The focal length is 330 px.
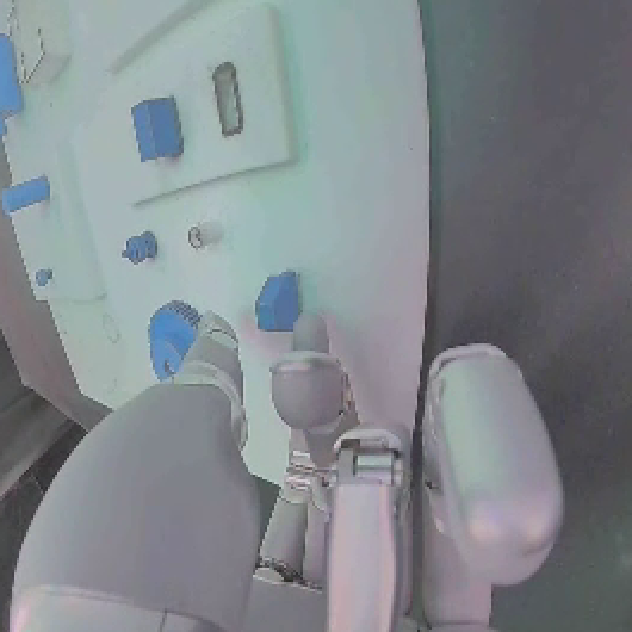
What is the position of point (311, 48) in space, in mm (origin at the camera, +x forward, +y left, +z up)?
(114, -2, 83)

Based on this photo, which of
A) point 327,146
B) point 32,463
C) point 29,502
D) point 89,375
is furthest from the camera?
point 32,463

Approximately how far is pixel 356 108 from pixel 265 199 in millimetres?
51

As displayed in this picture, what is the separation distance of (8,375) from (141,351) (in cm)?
118.8

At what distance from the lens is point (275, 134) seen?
12.4cm

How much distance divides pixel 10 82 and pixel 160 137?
8.25 inches

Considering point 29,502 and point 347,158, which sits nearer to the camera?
point 347,158

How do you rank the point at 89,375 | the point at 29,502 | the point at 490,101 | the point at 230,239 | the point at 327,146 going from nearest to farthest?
the point at 490,101 < the point at 327,146 < the point at 230,239 < the point at 89,375 < the point at 29,502

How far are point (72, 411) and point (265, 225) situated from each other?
0.466 meters

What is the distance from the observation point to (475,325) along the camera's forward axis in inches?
5.09

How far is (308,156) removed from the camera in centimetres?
13.0

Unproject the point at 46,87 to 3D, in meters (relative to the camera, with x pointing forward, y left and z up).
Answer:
(0.175, 0.193, 0.157)

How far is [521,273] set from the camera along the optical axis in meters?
0.116

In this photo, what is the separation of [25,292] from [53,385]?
0.477ft

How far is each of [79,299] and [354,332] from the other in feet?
0.774

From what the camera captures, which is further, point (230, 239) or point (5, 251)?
point (5, 251)

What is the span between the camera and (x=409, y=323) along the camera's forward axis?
13.7cm

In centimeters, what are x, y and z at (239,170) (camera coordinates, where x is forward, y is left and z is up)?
(13.6, 3.1, 5.2)

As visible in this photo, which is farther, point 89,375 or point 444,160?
point 89,375

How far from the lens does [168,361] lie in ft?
0.620

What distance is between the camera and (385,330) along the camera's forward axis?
14.3 cm

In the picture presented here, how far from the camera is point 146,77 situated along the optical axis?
0.138 meters

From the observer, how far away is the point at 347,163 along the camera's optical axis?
0.410ft
